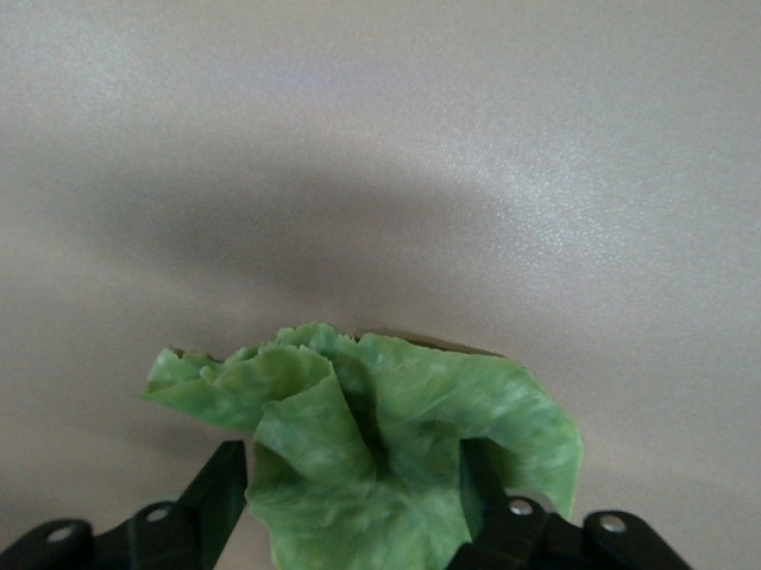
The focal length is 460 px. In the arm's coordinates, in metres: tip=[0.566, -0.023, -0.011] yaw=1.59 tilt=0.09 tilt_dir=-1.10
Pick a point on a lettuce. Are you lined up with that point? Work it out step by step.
Lettuce: pixel (358, 424)
Going straight down, the gripper lands at: (353, 454)
Offset right in the picture ≈ 0.004 m
Offset up in the picture ≈ 0.021 m
Picture right, in the arm's axes = (cos(yaw), sin(yaw)) = (cos(1.59), sin(1.59)) = (-0.019, 1.000)
Picture up, in the arm's axes = (-sin(yaw), cos(yaw)) = (-1.000, -0.019)
Move = offset right × picture right + offset up × picture up = 0.004 × (-0.019, 1.000) + 0.021 × (-1.000, -0.019) = (-0.021, 0.004) m
New position = tip + move = (0.566, -0.023) + (-0.021, 0.004) = (0.545, -0.019) m
Distance to move = √((-0.021)² + 0.004²) = 0.021 m
Lined up (within 0.02 m)? 0.021 ≥ 0.02, so no
